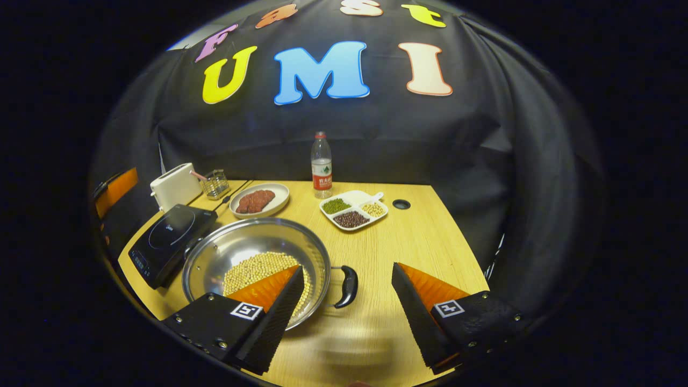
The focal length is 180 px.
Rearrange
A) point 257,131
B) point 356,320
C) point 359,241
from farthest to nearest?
1. point 257,131
2. point 359,241
3. point 356,320

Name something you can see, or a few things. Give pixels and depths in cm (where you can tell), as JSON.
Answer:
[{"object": "black induction cooktop", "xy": [167, 242]}, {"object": "wooden table", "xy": [430, 236], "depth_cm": 35.8}, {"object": "pot", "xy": [257, 264], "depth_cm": 29.1}]

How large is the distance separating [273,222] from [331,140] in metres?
0.38

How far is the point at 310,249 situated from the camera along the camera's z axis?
29.1 cm

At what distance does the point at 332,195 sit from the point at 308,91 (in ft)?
1.40

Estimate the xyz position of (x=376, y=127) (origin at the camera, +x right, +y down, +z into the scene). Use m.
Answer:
(0.105, -0.265, 0.523)

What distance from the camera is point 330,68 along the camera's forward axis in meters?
0.42

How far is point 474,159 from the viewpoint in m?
0.48

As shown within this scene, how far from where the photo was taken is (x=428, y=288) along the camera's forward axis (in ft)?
0.30

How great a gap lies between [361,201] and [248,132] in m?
0.55

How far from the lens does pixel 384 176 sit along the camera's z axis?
61.2 cm

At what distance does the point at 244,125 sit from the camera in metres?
0.56

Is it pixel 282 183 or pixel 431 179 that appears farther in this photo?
pixel 282 183

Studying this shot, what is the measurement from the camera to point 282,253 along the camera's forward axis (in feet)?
1.02

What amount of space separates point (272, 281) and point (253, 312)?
0.05 m

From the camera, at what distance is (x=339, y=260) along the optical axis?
31.9 centimetres

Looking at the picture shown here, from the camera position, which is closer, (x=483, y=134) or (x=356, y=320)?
(x=356, y=320)

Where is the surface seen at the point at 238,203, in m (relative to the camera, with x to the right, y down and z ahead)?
(-0.354, 0.023, 0.500)
